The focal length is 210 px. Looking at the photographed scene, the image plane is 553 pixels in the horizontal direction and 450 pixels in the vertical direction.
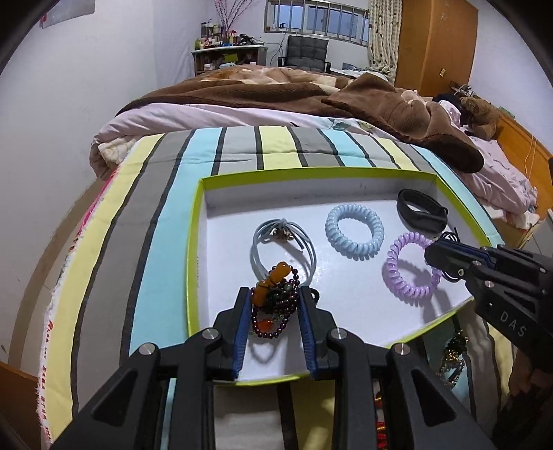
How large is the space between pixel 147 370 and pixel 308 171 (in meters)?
0.181

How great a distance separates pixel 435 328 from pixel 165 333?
7.79 inches

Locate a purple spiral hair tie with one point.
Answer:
[408, 273]

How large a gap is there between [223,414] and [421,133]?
26.47 inches

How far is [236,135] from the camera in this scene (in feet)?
0.911

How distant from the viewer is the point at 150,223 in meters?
0.171

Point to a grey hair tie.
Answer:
(280, 242)

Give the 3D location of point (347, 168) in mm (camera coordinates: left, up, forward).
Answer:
(-70, 67, 185)

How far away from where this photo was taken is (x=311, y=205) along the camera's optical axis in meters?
0.192

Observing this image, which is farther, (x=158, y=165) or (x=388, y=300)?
(x=158, y=165)

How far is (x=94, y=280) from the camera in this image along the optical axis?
0.129 m

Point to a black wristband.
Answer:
(420,209)

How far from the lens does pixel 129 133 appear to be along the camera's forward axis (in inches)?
16.10

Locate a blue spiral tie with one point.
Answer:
(354,230)

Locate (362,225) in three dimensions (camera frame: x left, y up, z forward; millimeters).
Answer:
(-80, 12, 180)

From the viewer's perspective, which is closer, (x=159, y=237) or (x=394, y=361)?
(x=394, y=361)

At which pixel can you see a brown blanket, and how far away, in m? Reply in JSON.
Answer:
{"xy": [311, 97], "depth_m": 0.573}

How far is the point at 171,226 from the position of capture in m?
0.171

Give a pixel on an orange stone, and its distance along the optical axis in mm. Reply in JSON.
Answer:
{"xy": [265, 326], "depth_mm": 112}

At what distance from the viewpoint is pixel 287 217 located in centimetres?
18.1

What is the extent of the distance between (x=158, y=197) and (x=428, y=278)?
10.58 inches

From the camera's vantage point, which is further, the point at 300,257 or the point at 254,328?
the point at 300,257

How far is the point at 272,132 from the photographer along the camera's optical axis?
0.286 m
